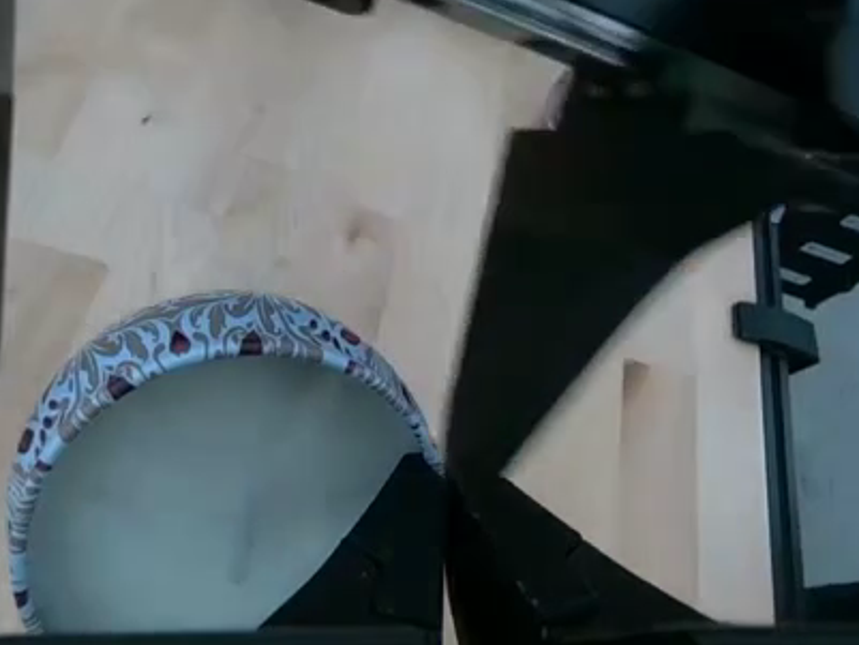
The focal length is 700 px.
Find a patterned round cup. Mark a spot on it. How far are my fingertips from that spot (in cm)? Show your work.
Where the fingertips would meet: at (429, 477), depth ≈ 11.0 cm
Patterned round cup: at (223, 427), depth ≈ 9.9 cm
Forward = object depth − fingertip depth = 9.9 − 11.0 = -1.1 cm
Right of the fingertips ≈ -3.0 cm
Down from the fingertips ≈ -0.9 cm
Total distance = √(forward² + right² + down²) = √((-1.1)² + (-3.0)² + (-0.9)²) = 3.3 cm
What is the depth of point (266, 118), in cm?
40.3
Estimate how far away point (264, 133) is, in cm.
39.8
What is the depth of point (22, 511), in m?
0.094
